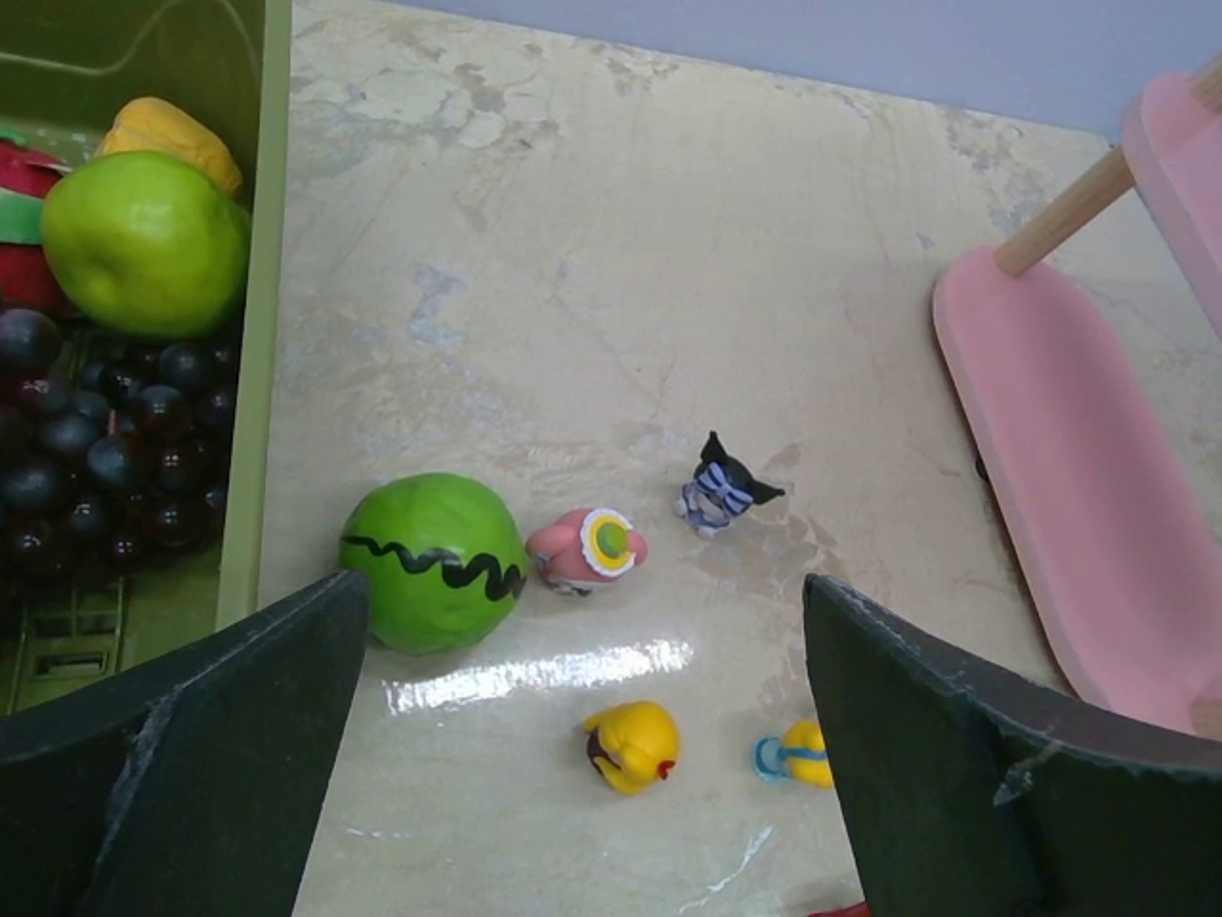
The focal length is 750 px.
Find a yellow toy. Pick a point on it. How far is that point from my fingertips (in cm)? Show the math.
Where the fingertips would meet: pixel (582, 588), depth: about 14.8 cm
Yellow toy: pixel (634, 736), depth: about 32.4 cm
Forward = object depth - fingertip depth = 32.4 - 14.8 = 17.6 cm
Right of the fingertips: about 1.3 cm
Down from the fingertips: about 9.4 cm
Straight-line distance = sqrt(forward^2 + right^2 + down^2) = sqrt(17.6^2 + 1.3^2 + 9.4^2) = 20.0 cm
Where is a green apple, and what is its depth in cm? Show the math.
Location: (146, 243)
Edges: (146, 151), (146, 337)
Apparent size = 337 - 151 = 186 px
Physical size: about 6.9 cm
Distance = focal length * physical size / apparent size = 750 * 6.9 / 186 = 27.8 cm
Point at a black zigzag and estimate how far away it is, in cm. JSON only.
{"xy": [503, 583], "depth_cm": 31.6}
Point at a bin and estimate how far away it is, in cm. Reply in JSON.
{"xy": [79, 58], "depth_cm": 35.2}
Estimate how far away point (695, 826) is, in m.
0.37
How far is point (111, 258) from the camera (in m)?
0.27
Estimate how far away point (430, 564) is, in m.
0.30
